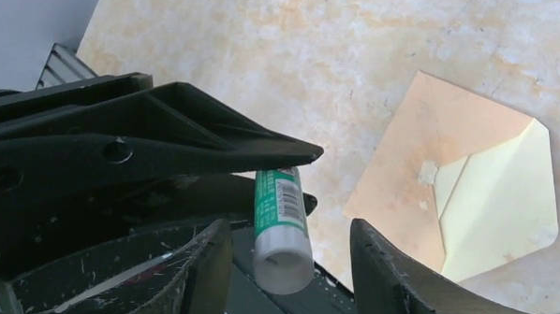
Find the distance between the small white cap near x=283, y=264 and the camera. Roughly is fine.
approx. 0.13 metres
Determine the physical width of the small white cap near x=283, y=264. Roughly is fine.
approx. 0.02 metres
